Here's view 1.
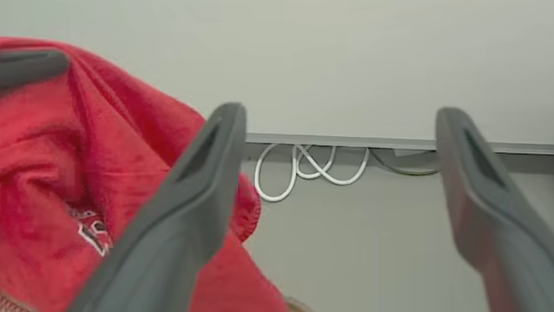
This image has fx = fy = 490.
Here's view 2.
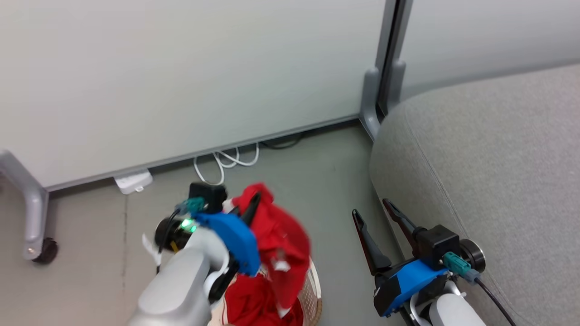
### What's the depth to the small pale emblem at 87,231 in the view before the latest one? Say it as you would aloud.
one hundred ninety-three millimetres

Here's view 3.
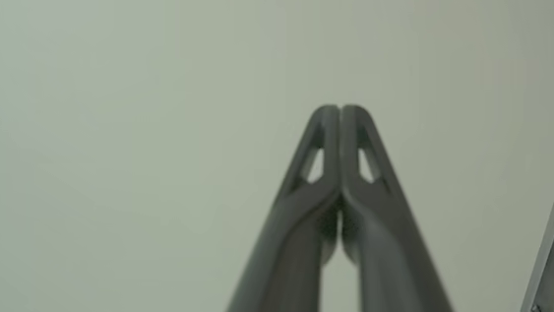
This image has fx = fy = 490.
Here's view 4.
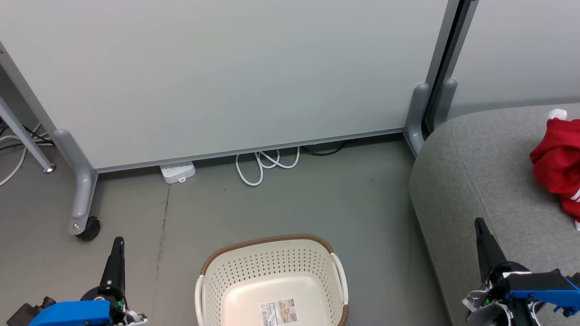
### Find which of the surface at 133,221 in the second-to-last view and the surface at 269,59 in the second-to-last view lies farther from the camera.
the surface at 133,221 in the second-to-last view

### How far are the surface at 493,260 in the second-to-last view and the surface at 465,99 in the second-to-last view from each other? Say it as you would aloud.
three hundred forty-three millimetres

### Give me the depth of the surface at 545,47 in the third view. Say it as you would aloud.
six hundred thirty-nine millimetres

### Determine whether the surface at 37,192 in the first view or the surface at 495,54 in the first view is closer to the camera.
the surface at 37,192 in the first view

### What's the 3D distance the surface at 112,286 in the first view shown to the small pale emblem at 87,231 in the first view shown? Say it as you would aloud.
one hundred thirty-two millimetres

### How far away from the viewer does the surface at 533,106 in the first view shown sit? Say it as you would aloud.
six hundred seventy-eight millimetres

